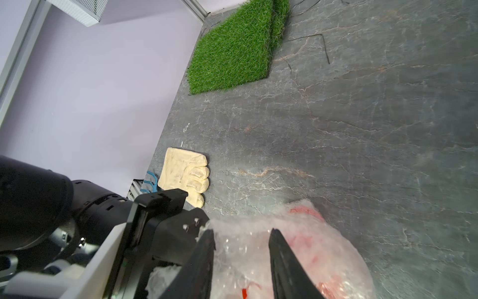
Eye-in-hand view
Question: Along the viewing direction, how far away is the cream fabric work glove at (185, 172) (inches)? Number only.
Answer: 19.6

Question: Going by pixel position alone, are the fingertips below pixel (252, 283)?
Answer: no

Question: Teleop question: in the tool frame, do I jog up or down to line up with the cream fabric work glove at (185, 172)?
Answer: down

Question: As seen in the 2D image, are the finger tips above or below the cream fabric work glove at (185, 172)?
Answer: below

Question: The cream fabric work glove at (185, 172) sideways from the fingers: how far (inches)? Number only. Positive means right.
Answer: -6.6

